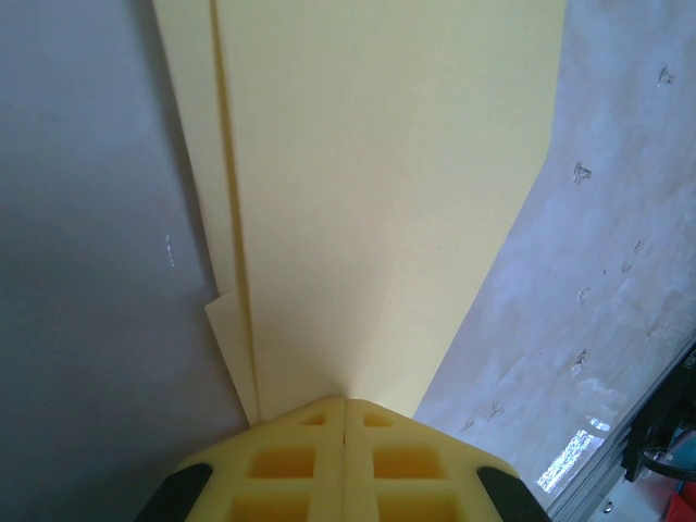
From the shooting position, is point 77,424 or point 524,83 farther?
point 524,83

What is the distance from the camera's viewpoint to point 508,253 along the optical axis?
0.117 m

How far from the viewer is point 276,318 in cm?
7.4

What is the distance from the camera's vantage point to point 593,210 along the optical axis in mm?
141

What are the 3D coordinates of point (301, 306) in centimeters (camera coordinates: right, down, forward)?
(-0.7, 0.7, 7.6)

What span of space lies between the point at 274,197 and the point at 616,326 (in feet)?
0.646

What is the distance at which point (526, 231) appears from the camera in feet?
0.389

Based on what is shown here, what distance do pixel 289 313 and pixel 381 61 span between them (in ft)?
0.147

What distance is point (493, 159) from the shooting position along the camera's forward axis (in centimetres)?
9.7

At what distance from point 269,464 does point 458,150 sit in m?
0.070

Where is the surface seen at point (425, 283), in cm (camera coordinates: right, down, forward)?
(1.9, 0.4, 9.7)

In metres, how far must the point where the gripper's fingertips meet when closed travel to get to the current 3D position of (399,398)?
0.019

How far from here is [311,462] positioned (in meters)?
0.072

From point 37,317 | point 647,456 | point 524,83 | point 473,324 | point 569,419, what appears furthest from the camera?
point 647,456

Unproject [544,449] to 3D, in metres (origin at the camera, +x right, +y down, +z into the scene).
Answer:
(0.094, 0.085, 0.195)

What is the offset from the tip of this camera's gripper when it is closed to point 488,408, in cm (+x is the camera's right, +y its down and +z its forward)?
(4.9, 1.4, 4.9)

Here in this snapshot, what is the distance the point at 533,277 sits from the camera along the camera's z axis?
0.428 feet

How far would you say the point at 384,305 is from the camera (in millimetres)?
90

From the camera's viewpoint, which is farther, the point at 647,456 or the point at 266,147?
the point at 647,456

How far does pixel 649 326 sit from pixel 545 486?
107 millimetres

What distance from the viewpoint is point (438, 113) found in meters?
0.081

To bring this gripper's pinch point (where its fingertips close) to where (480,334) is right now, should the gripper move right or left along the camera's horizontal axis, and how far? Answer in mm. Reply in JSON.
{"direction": "right", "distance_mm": 39}

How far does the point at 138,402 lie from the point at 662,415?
0.383 meters

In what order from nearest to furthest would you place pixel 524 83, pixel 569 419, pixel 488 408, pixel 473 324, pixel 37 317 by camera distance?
pixel 37 317 < pixel 524 83 < pixel 473 324 < pixel 488 408 < pixel 569 419

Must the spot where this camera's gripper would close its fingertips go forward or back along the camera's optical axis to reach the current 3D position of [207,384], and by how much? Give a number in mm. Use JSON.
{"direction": "back", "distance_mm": 23}

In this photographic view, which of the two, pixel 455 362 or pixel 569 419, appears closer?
pixel 455 362

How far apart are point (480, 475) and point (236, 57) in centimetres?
6.7
